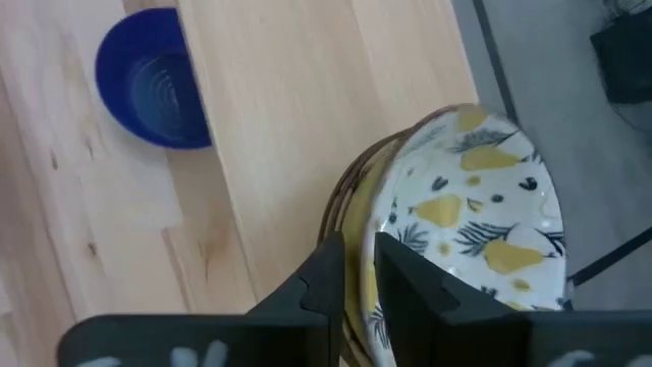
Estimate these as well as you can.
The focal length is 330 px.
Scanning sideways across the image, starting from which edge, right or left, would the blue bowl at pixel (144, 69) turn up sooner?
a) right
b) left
b
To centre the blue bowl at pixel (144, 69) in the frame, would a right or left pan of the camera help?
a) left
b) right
a
